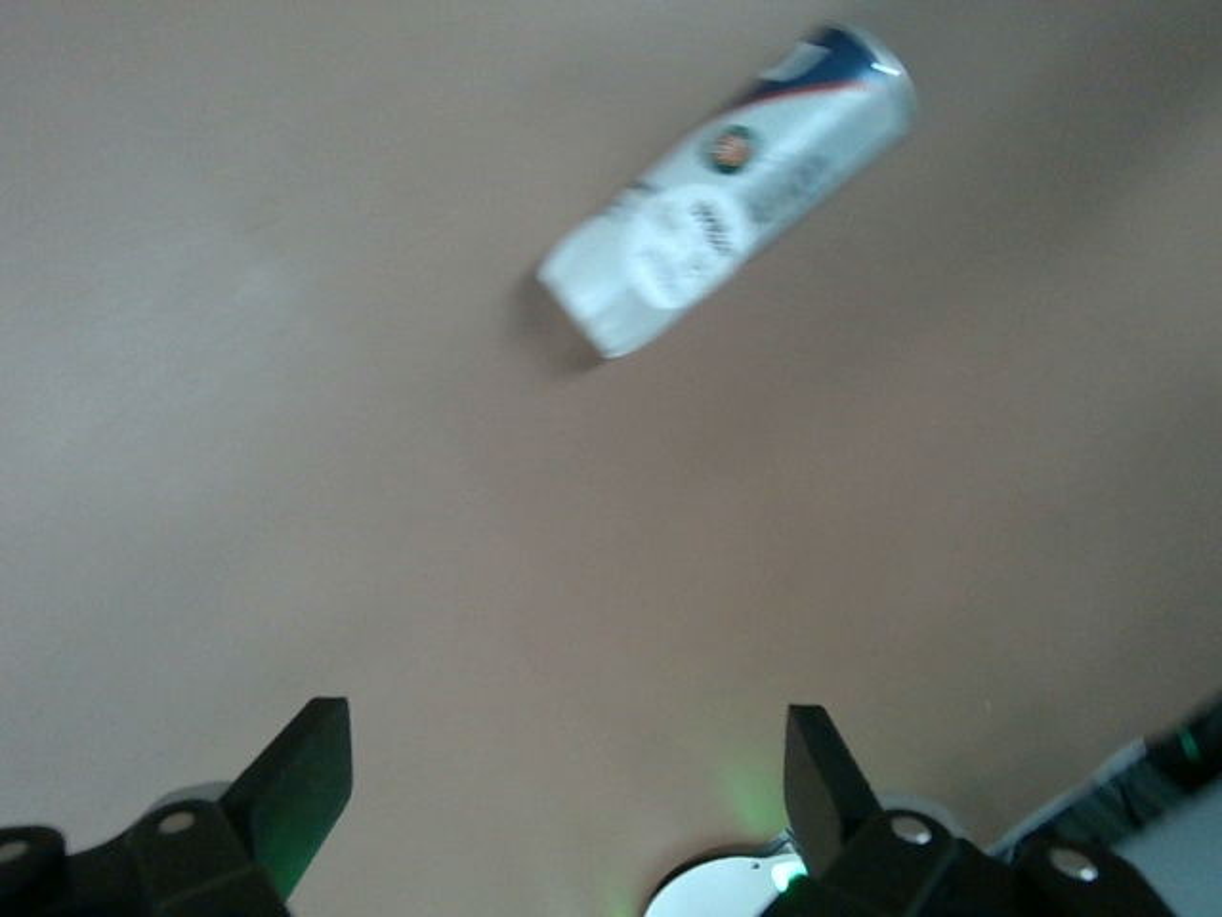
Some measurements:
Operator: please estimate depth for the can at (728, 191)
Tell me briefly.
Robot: Measured from the camera, the can at (728, 191) is 394 millimetres away.
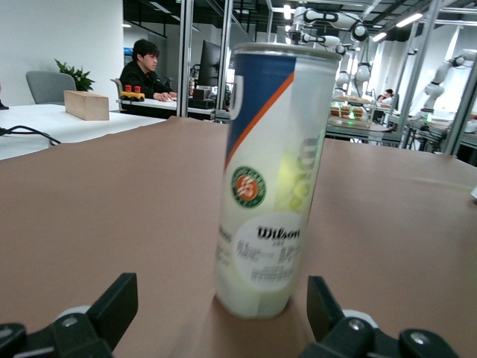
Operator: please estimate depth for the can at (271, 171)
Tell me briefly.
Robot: Measured from the camera, the can at (271, 171) is 193 millimetres away.
